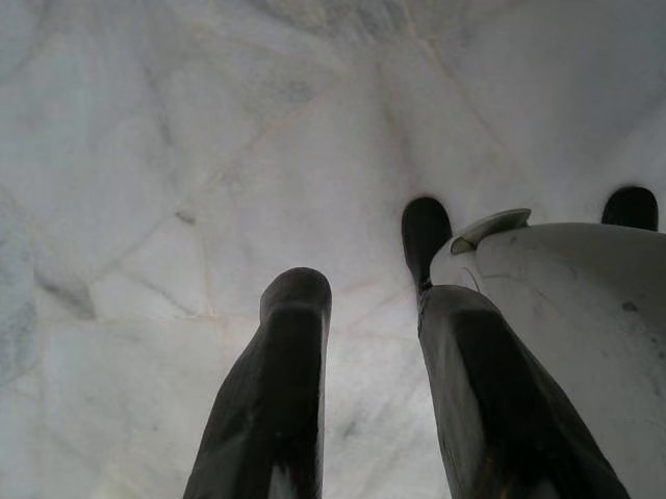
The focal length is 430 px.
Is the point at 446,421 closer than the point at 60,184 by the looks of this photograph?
Yes

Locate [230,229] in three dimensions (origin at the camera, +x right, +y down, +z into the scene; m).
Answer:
(-0.160, -0.029, 0.639)

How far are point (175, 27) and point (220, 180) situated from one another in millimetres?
226

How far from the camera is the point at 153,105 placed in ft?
2.067

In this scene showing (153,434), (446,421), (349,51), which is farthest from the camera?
(153,434)

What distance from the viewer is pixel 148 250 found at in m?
0.663

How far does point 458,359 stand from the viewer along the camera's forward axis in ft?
0.231

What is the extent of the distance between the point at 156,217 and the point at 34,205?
0.215m

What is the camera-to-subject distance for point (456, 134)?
611 millimetres

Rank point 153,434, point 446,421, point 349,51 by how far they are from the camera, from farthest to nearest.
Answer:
point 153,434
point 349,51
point 446,421

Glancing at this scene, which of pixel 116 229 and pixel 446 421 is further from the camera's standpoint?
pixel 116 229

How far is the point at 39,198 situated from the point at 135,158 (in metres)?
0.185

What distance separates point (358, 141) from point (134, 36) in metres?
0.363

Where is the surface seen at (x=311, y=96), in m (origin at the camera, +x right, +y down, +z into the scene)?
(-0.035, -0.216, 0.599)

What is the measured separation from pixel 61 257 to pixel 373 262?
506mm

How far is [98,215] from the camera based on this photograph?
2.192ft

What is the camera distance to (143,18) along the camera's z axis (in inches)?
24.06

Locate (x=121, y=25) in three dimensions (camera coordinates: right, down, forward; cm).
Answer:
(-31.6, -32.8, 61.8)

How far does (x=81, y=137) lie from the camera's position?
0.654 meters

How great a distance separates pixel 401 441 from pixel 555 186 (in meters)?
0.444

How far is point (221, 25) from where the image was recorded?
59.9cm

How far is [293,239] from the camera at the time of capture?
2.070ft

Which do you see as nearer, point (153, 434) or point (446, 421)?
point (446, 421)
